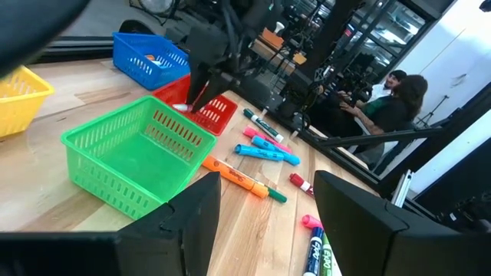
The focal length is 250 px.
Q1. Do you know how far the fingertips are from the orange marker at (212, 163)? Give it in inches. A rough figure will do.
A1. 11 inches

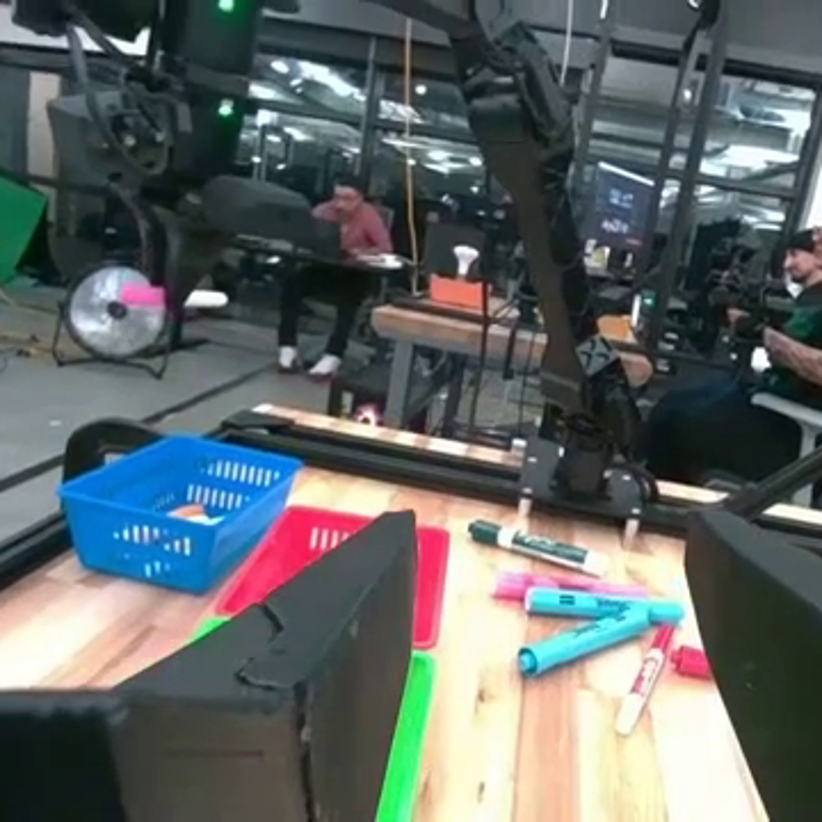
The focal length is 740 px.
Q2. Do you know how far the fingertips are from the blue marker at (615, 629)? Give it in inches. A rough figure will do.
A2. 17 inches

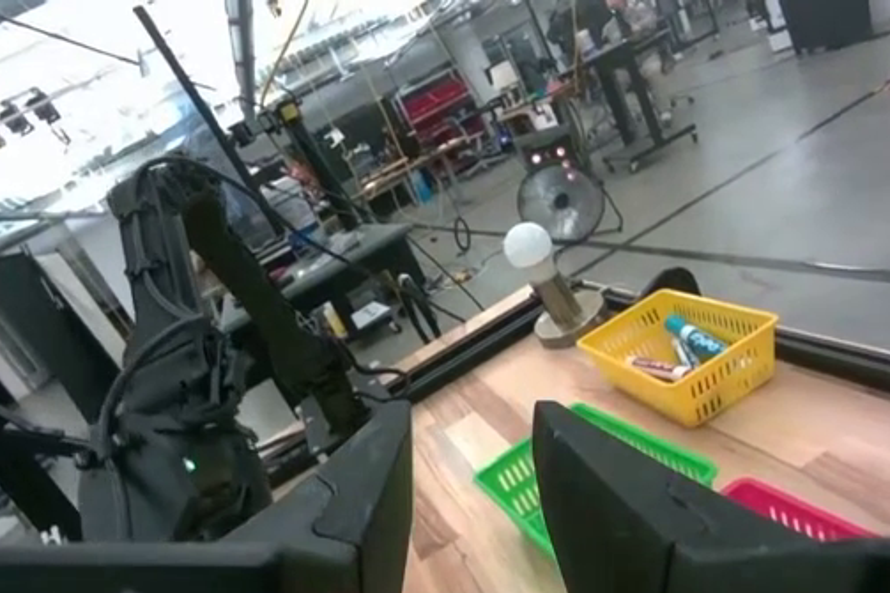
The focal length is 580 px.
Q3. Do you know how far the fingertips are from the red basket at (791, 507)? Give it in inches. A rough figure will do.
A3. 11 inches

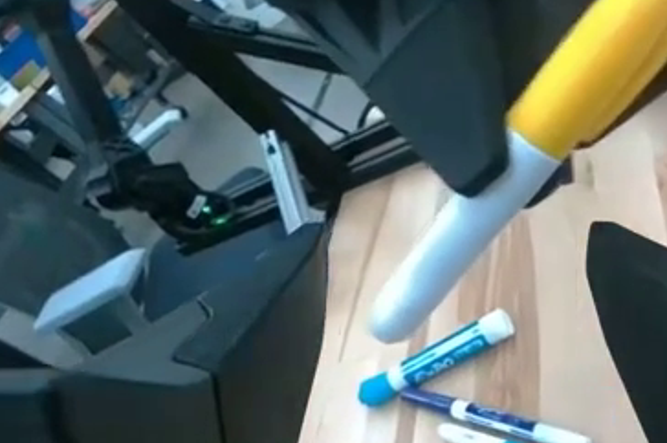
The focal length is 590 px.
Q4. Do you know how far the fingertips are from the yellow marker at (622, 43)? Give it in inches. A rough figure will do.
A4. 2 inches

